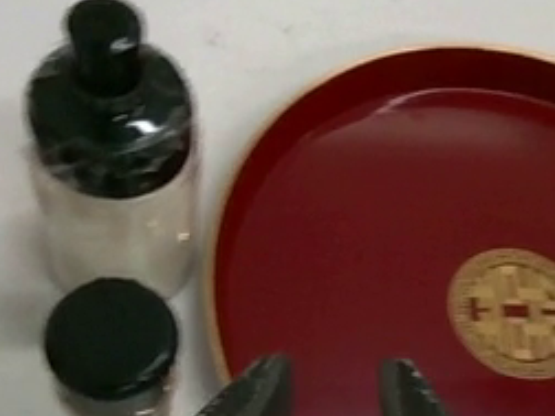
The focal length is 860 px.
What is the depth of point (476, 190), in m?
0.447
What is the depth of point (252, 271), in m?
0.396
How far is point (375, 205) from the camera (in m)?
0.429
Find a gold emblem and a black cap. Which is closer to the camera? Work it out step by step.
Gold emblem: at (518, 313), depth ≈ 41.4 cm
Black cap: at (113, 331), depth ≈ 25.9 cm
Comparison: 25.9 < 41.4
Closer: black cap
